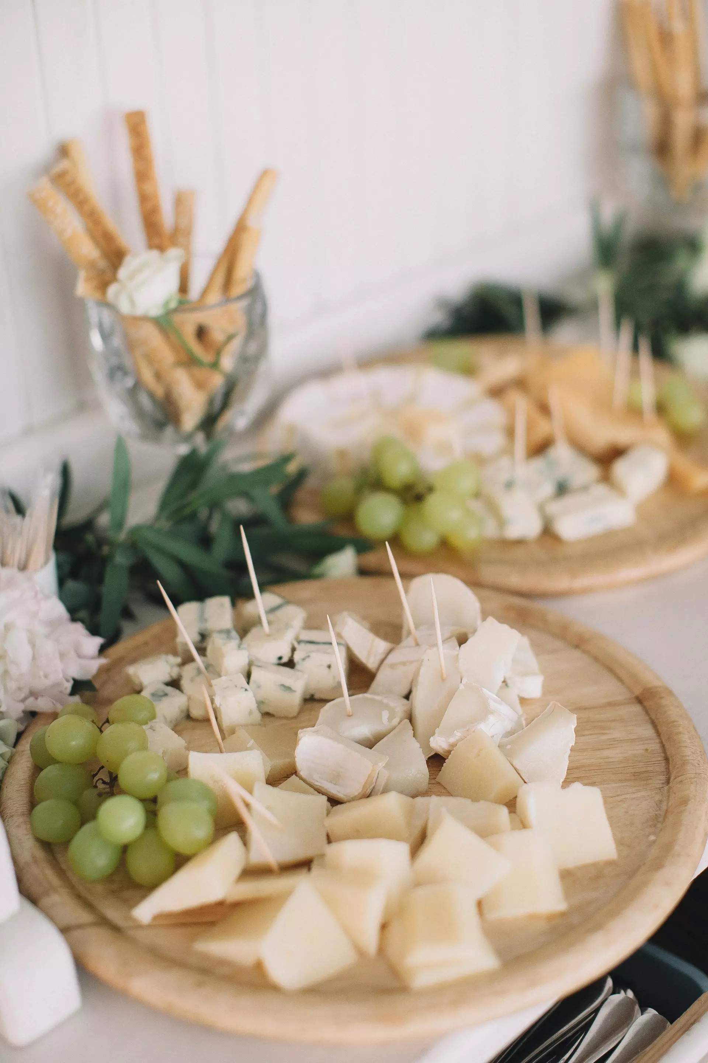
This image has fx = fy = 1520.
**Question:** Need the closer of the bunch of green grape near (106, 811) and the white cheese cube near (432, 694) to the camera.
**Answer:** the bunch of green grape

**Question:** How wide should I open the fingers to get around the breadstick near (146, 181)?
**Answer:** 1.2 cm

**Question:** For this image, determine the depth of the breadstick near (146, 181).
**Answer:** 84.8 cm

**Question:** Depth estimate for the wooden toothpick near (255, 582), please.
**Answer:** 75.6 cm

